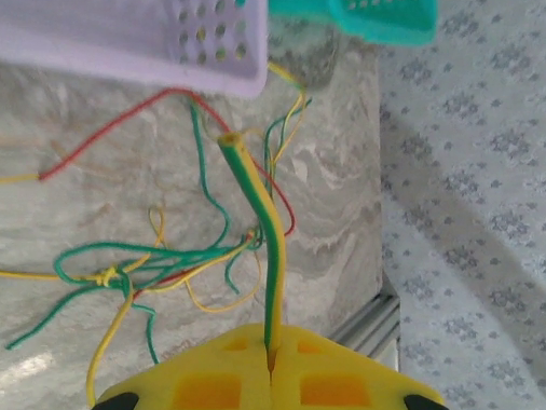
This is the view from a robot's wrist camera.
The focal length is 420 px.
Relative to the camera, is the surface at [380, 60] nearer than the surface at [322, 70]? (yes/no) no
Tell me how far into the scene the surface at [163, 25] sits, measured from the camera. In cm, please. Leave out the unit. 27.4
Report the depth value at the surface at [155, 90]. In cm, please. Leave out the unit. 28.1
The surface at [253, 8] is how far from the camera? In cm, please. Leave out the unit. 23.8
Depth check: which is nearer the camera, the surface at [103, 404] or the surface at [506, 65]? surface at [103, 404]
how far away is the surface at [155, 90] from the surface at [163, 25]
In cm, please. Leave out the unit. 4.3
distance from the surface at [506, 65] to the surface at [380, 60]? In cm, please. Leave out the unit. 18.3
